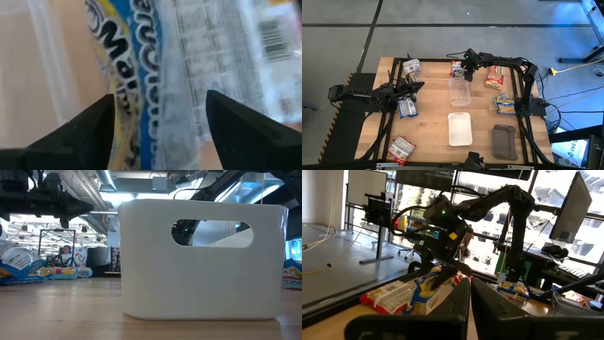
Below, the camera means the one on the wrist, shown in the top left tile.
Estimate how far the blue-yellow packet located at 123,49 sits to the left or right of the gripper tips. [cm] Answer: 1.7 cm left
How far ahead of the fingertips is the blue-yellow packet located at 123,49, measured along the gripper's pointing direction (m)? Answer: 0.011 m
